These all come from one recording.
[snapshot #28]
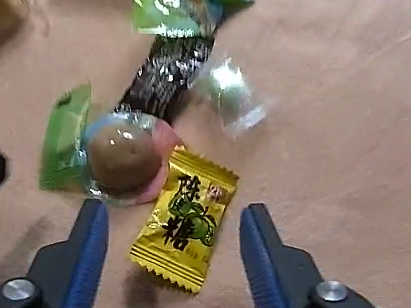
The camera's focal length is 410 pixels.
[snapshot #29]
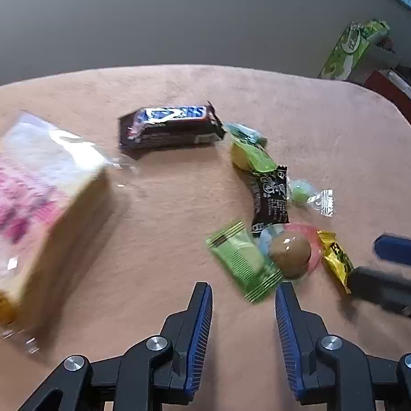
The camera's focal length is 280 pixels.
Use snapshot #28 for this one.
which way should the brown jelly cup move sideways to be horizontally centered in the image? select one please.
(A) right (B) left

(A) right

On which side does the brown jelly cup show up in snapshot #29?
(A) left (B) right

(B) right

